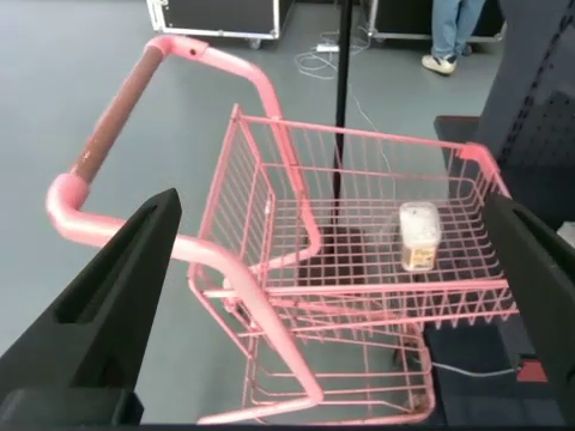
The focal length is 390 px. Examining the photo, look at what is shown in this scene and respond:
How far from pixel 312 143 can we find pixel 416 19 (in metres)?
1.230

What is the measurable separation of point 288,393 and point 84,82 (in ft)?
6.781

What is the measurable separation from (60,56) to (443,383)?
105.98 inches

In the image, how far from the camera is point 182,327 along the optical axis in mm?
1244

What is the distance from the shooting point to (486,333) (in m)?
1.082

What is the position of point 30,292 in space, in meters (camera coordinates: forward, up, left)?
(1.380, -0.265, 0.877)

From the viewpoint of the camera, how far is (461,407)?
98.4 cm

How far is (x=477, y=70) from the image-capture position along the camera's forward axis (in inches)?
93.67

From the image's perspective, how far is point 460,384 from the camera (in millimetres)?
1022

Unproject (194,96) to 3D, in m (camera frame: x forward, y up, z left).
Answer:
(2.182, 0.648, 0.502)

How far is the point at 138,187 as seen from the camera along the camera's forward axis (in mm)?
1724

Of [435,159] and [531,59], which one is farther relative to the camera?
[435,159]

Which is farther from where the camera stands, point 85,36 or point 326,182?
point 85,36

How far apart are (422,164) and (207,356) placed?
1.238 metres

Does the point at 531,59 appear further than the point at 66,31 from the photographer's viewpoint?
No

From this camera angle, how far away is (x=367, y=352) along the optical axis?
1.152 meters

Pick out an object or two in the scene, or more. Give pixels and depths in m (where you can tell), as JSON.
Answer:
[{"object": "pink cart", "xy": [117, 107]}, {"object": "small pot", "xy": [418, 235], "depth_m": 0.617}]

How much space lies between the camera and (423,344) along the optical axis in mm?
1046
